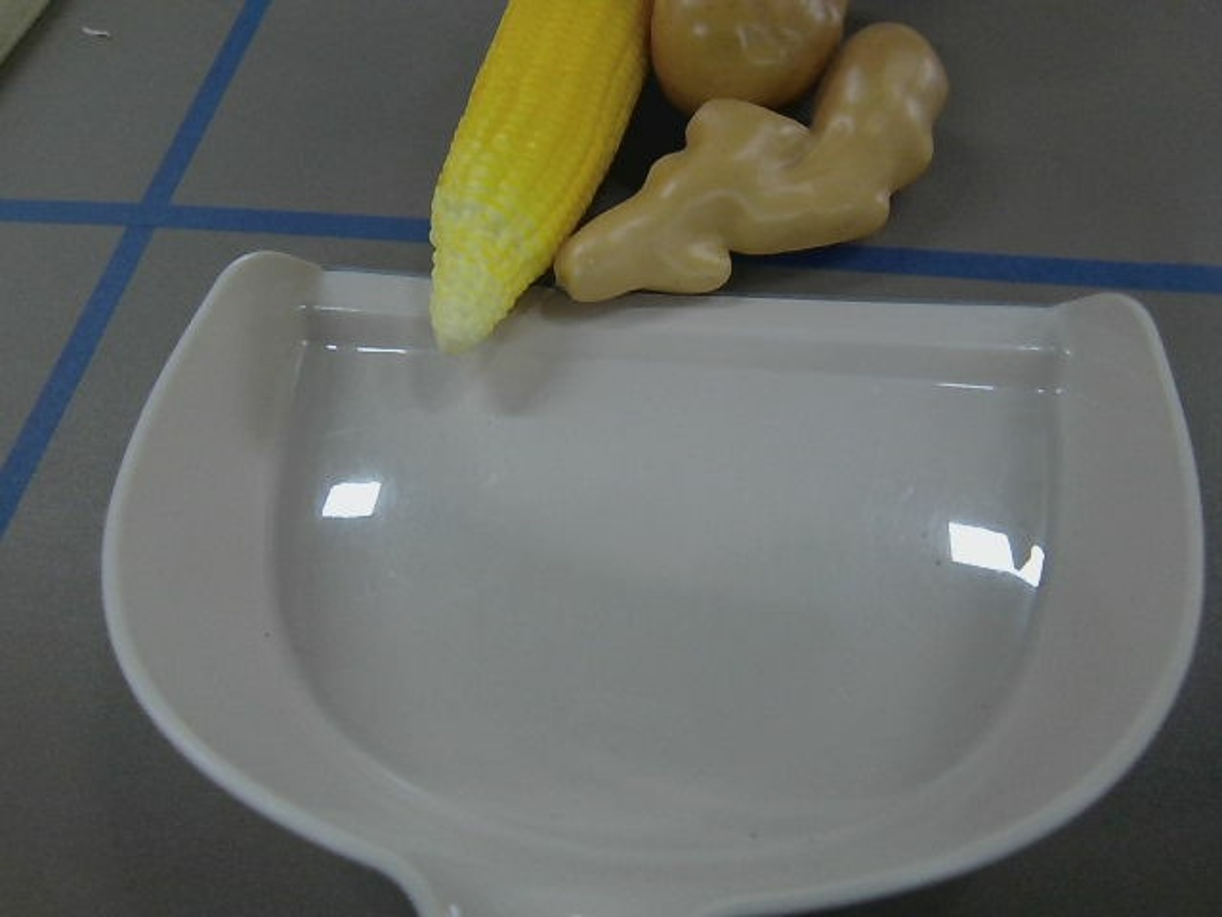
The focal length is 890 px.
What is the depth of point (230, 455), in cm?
22.6
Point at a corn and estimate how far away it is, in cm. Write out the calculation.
Pixel: (562, 75)
Endpoints: (456, 139), (592, 193)
Span in pixels = sqrt((592 - 456)**2 + (193 - 139)**2) = 146 px
Actual span ~ 4.0 cm
Distance = focal length * actual span / span in pixels = 890 * 4.0 / 146 = 24.4 cm
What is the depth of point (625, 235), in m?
0.244
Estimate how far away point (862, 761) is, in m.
0.195
